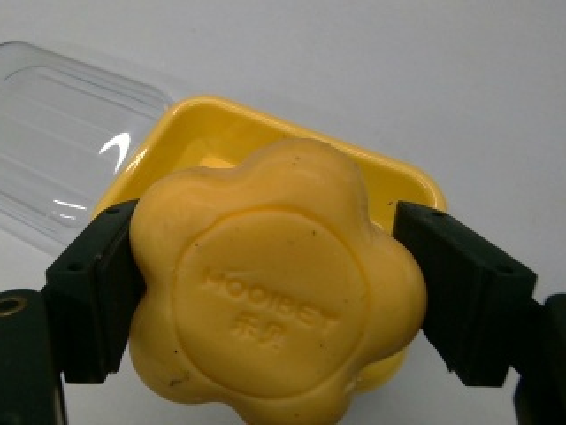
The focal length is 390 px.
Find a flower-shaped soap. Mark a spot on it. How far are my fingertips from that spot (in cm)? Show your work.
Where the fingertips would meet: at (266, 234), depth ≈ 11.2 cm
Flower-shaped soap: at (280, 312), depth ≈ 7.2 cm
Forward = object depth − fingertip depth = 7.2 − 11.2 = -4.0 cm
Right of the fingertips ≈ -0.1 cm
Down from the fingertips ≈ 1.2 cm
Straight-line distance = √(forward² + right² + down²) = √((-4.0)² + (-0.1)² + 1.2²) = 4.2 cm
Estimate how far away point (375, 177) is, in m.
0.164
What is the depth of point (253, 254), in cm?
7.0
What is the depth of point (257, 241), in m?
0.069
